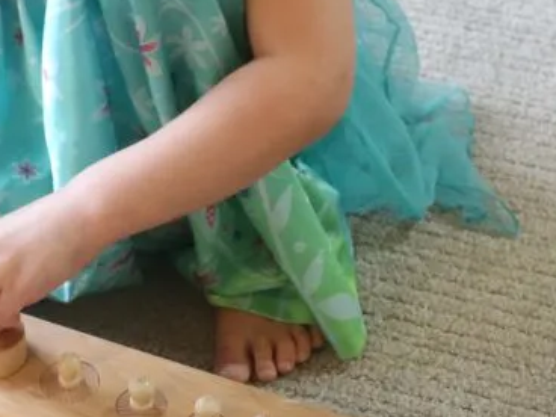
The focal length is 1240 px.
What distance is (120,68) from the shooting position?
0.81m

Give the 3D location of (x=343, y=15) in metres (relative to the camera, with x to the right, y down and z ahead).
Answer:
(0.04, -0.12, 0.76)

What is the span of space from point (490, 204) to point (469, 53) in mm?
215

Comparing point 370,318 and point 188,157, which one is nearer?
point 188,157

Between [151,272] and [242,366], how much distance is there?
0.40ft

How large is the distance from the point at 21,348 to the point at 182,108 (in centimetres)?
19

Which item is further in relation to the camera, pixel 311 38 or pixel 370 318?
pixel 370 318

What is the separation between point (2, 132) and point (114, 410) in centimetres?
25

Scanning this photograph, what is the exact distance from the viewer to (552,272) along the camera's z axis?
94 centimetres

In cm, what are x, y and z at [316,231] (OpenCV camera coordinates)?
(3, 2, 84)

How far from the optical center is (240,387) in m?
0.74

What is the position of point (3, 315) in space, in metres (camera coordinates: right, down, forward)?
(-0.16, 0.06, 0.70)

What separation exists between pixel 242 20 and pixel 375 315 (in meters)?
0.24

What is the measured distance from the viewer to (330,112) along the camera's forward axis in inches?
29.9

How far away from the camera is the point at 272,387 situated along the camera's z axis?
839mm

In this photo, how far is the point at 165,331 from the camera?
0.87 m

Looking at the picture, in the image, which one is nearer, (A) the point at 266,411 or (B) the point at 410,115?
(A) the point at 266,411

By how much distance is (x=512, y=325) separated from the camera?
0.89m

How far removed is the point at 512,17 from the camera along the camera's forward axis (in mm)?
1180

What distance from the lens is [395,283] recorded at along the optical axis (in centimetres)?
92

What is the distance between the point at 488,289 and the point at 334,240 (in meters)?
0.13
